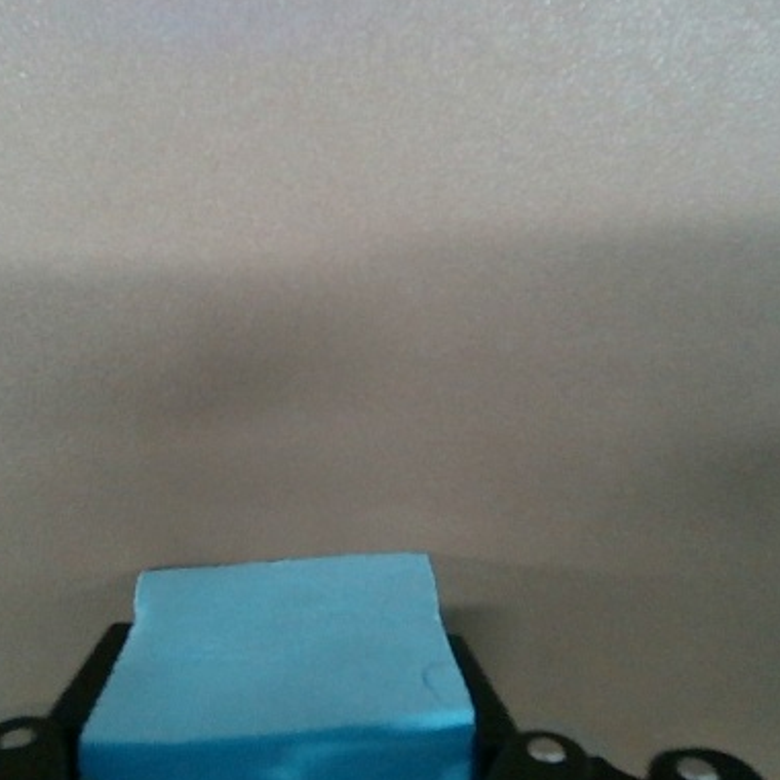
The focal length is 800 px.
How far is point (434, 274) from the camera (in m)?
0.150
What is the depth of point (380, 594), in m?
0.152
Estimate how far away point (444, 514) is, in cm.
16.4
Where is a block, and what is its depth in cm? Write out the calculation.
Position in the image: (280, 729)
Edge pixels: (91, 714), (473, 714)
Size in pixels = 473 − 91 = 382 px
Physical size ≈ 5.8 cm
Distance = focal length × physical size ÷ size in pixels = 800 × 5.8 ÷ 382 = 12.1 cm
